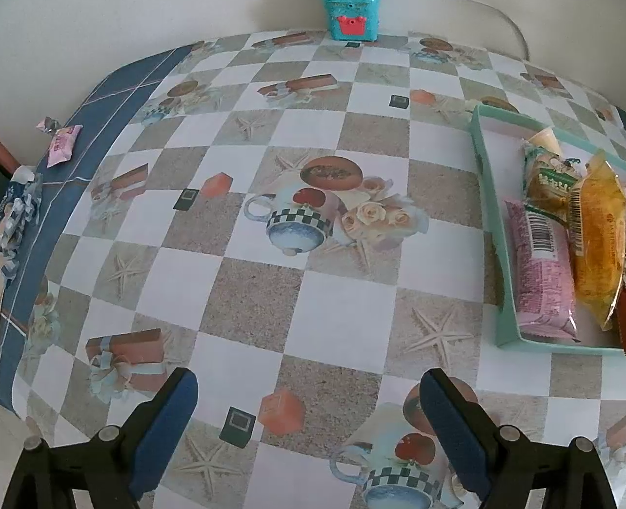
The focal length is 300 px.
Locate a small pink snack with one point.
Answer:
(63, 146)

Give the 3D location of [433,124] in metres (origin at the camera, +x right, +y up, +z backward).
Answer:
(0.123, 0.137, -0.272)

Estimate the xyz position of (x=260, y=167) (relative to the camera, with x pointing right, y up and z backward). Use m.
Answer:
(-0.048, 0.081, -0.267)

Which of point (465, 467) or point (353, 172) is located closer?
point (465, 467)

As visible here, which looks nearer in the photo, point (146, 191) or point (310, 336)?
point (310, 336)

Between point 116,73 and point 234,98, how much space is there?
46.3 cm

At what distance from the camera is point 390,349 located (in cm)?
18.3

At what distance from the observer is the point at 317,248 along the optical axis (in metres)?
0.22

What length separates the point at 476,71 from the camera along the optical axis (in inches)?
12.67

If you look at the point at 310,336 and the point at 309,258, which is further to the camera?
the point at 309,258

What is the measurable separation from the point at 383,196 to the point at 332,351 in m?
0.13

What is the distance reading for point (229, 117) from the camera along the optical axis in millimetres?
313

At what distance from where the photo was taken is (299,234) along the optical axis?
229 millimetres

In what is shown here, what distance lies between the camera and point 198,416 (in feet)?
0.57

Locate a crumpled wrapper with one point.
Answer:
(10, 218)

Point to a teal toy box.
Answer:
(352, 15)

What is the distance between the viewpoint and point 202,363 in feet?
0.63

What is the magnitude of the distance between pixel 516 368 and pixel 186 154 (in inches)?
14.22

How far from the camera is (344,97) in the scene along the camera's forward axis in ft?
1.00

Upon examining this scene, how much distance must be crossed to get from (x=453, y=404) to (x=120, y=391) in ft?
0.77
